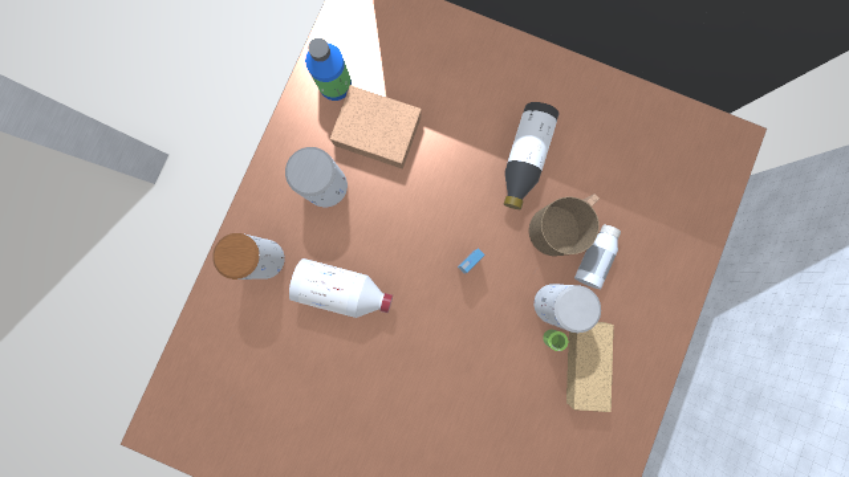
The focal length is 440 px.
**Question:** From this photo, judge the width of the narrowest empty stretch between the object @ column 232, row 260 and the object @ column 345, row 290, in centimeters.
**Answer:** 3.8

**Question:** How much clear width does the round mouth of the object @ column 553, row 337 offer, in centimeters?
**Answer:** 2.2

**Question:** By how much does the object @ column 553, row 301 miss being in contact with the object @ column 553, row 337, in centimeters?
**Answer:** 0.8

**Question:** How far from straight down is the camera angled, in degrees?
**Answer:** 5

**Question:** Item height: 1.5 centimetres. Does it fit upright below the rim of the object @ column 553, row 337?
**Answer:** Yep.

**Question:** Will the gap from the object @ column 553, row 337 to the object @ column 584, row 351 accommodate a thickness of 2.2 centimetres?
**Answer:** Nope.

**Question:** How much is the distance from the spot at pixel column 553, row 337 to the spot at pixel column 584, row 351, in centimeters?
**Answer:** 5.4

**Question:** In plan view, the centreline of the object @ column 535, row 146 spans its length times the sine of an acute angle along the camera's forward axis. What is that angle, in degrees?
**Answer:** 72

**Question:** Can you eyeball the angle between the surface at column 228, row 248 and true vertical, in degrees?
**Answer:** 90

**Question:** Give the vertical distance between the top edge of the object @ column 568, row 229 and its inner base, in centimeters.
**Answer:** 8.1

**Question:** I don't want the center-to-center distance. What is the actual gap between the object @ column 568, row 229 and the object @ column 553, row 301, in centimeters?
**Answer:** 4.6

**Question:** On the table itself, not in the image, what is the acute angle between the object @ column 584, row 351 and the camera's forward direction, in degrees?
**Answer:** 2

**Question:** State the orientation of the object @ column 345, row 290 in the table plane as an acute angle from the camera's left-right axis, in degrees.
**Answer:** 15

